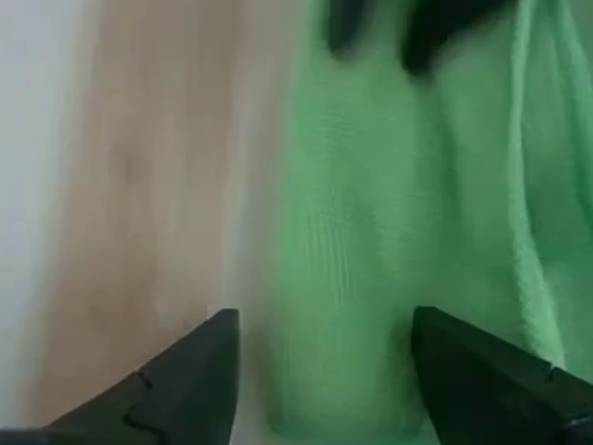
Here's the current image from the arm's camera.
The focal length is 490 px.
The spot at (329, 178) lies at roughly 12.9 centimeters from the camera.
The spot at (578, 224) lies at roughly 12.4 centimeters from the camera.
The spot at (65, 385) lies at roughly 10.3 centimeters from the camera.
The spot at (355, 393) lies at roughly 11.6 centimeters from the camera.
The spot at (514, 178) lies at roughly 12.6 centimeters from the camera.
